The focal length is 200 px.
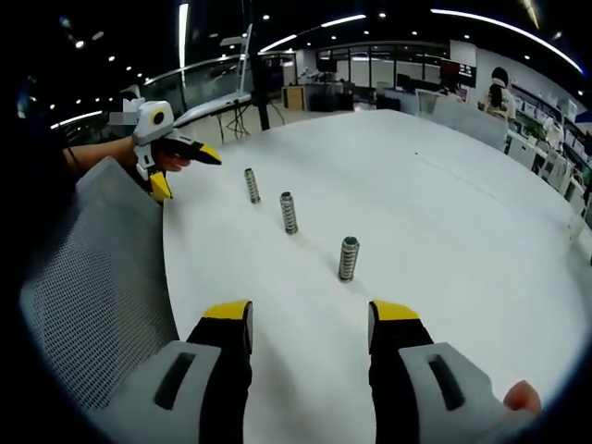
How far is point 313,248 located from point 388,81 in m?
5.555

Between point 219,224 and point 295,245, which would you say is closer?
point 295,245

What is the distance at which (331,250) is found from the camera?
229mm

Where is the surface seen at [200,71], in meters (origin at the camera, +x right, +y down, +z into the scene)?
(-2.750, -3.877, 3.545)

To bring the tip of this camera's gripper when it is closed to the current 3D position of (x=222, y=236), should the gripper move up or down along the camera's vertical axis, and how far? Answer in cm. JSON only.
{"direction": "up", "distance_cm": 3.6}

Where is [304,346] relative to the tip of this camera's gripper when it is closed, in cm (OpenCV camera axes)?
(-0.4, 5.0, 2.0)

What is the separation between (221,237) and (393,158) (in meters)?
0.403

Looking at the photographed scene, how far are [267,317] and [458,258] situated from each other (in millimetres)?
238

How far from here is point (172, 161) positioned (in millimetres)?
308

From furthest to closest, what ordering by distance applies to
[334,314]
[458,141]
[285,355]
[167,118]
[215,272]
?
1. [458,141]
2. [167,118]
3. [215,272]
4. [334,314]
5. [285,355]

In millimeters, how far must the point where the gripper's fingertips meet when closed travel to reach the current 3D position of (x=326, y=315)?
54

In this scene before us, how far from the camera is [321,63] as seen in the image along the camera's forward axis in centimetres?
403.7

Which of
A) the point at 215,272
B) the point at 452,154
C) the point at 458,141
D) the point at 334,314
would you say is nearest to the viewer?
the point at 334,314

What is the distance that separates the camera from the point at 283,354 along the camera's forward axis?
14.0 cm

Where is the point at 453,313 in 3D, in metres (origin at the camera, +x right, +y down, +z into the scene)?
(0.155, 0.098, 0.142)

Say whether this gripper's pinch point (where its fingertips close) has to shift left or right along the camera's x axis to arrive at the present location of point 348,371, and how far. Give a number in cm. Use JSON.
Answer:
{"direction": "right", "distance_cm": 3.2}

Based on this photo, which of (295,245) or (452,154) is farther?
(452,154)

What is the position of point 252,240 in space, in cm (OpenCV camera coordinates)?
(-6.8, 3.0, 25.2)

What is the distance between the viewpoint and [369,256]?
21.5 centimetres

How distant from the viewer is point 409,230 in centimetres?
24.0

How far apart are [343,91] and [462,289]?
5417mm

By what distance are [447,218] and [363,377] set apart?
25.6cm

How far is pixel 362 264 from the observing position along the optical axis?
0.685 feet

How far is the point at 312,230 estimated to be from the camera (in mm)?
257

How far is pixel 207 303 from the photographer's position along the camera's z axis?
182mm

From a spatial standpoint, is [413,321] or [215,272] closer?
[413,321]

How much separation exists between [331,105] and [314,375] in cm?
534.6
